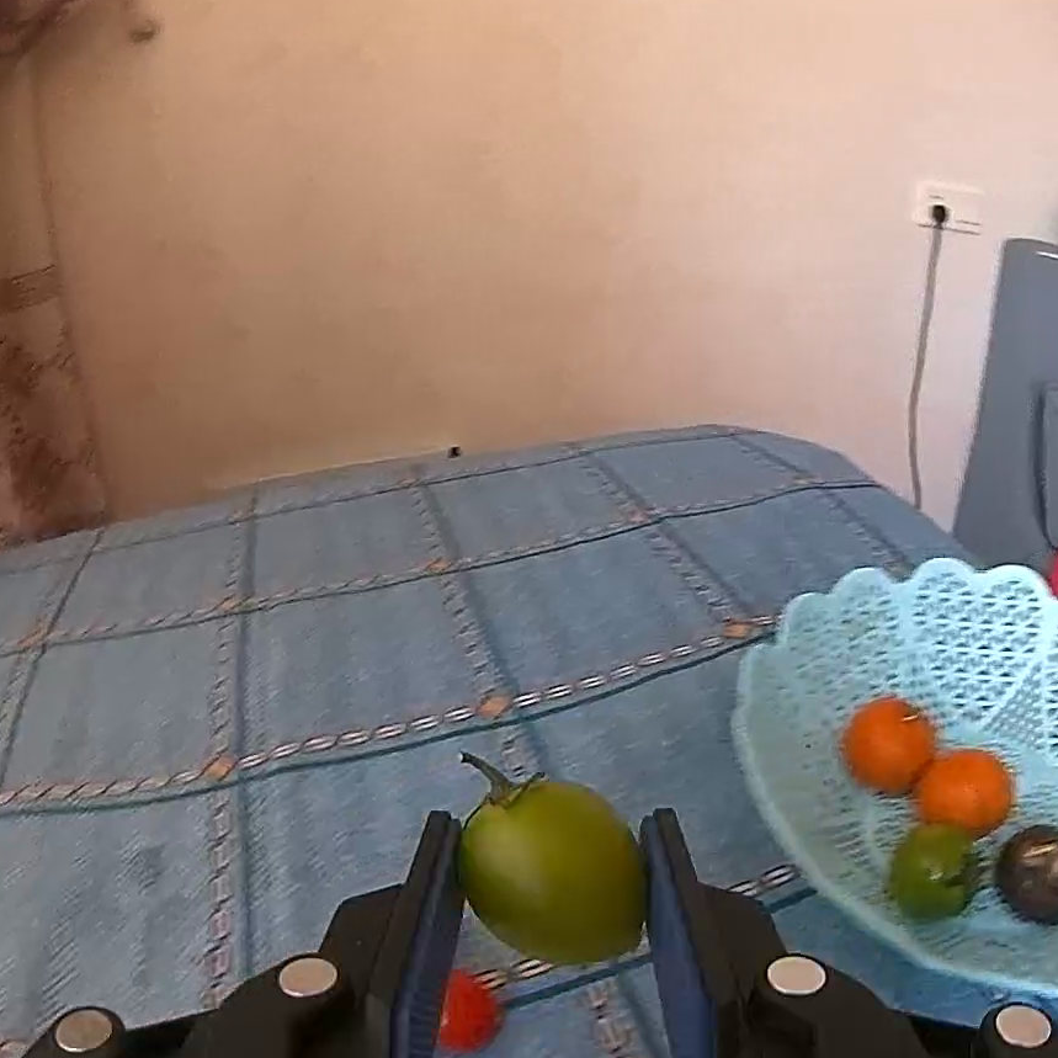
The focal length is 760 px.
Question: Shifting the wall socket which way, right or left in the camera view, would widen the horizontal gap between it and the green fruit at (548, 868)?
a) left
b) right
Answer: b)

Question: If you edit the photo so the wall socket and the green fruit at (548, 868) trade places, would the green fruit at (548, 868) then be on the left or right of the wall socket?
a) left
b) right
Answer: b)

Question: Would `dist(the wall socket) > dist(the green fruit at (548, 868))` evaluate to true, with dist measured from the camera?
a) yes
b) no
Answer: a)

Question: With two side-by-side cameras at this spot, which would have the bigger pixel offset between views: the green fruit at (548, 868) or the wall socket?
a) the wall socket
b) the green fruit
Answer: b)

